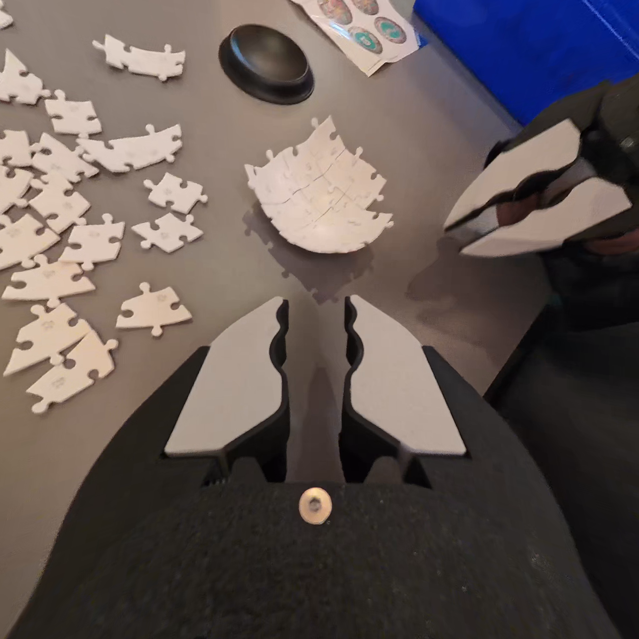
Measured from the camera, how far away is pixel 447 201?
281 mm

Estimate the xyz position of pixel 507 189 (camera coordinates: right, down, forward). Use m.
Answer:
(0.120, -0.083, 0.172)

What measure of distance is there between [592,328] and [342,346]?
264 millimetres

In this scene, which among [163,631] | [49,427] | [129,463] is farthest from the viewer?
[49,427]

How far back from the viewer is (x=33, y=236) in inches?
6.30

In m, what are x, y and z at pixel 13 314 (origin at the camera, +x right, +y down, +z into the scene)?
(-0.169, -0.003, 0.148)

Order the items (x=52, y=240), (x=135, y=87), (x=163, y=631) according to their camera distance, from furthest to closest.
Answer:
(x=135, y=87) → (x=52, y=240) → (x=163, y=631)

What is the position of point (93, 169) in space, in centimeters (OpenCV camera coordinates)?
(-15.1, -10.0, 17.9)

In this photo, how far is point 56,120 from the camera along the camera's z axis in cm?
18.3

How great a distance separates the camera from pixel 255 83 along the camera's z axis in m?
0.240

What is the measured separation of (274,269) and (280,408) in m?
0.146

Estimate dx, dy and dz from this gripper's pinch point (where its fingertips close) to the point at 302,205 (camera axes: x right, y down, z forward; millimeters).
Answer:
(-13, -83, 75)

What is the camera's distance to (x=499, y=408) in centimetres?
22.0

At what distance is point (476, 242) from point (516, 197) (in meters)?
0.060

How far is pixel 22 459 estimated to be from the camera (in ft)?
0.435

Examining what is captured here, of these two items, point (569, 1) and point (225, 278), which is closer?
point (225, 278)

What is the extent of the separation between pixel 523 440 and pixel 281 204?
254 mm

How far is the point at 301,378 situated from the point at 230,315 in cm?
6.5

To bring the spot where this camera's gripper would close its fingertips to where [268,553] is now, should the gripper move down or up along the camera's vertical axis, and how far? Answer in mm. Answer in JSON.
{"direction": "down", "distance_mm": 48}

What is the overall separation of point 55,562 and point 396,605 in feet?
0.185

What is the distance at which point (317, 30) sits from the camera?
0.300 m

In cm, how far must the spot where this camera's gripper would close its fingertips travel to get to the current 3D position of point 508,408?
19.0

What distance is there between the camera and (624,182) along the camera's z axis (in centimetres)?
16.0

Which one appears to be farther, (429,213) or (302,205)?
(429,213)

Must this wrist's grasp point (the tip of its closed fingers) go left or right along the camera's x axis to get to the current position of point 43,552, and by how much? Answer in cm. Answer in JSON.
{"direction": "left", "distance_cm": 12.8}

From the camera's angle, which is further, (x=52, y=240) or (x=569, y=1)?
(x=569, y=1)

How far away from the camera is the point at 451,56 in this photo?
1.209ft
